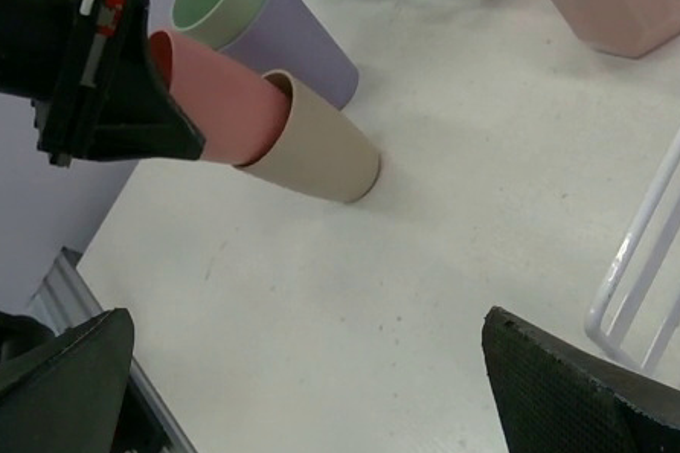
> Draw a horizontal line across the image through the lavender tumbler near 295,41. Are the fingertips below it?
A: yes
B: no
A: yes
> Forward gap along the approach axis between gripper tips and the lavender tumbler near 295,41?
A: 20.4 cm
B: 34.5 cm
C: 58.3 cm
B: 34.5 cm
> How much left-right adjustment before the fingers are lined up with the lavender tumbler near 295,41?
left 1.1 cm
